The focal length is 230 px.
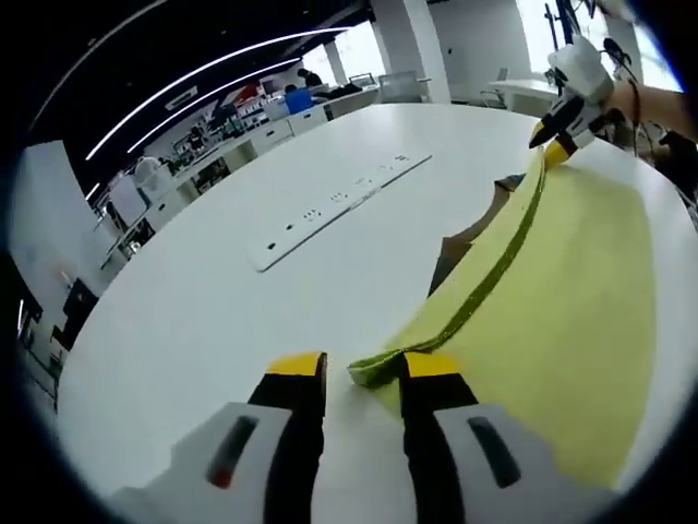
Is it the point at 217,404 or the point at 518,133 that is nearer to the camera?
the point at 217,404

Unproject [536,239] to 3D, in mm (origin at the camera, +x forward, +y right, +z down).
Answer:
(149, 146, -14)

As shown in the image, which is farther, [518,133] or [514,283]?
[518,133]

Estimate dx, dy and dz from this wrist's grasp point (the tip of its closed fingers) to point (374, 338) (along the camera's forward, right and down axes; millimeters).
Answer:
(19, 12, 3)

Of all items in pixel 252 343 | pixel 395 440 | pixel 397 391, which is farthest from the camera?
pixel 252 343

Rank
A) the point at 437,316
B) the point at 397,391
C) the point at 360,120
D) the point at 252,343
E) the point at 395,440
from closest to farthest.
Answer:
the point at 395,440, the point at 397,391, the point at 437,316, the point at 252,343, the point at 360,120

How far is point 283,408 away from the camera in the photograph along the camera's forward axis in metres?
0.065

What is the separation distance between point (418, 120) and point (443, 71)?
4.325 m

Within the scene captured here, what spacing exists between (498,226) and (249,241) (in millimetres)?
286

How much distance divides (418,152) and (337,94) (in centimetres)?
239.3

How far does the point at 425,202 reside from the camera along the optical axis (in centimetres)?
23.5

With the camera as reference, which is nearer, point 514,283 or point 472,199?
point 514,283

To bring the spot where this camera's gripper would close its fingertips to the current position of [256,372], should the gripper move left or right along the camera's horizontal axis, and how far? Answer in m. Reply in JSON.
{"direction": "left", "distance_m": 0.074}

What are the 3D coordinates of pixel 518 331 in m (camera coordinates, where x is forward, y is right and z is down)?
(0.110, 0.097, 0.046)

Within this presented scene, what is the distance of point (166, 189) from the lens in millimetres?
1373

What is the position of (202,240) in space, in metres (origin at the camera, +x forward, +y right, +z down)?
(0.339, -0.278, -0.027)

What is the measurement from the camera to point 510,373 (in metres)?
0.094

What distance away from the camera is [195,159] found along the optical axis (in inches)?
136.87

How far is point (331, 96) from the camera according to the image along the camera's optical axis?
2.069 m

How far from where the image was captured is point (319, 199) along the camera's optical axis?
30.3cm

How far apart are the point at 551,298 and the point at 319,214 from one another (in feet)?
0.827

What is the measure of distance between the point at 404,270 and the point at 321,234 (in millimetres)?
107

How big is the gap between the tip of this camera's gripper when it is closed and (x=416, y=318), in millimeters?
43

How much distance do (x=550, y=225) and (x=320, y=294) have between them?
0.700 ft

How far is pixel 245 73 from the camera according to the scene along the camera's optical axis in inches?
165.23

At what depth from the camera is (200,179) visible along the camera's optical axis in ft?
11.214

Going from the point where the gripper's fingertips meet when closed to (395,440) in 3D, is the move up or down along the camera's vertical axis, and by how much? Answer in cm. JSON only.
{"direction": "down", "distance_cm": 4.8}
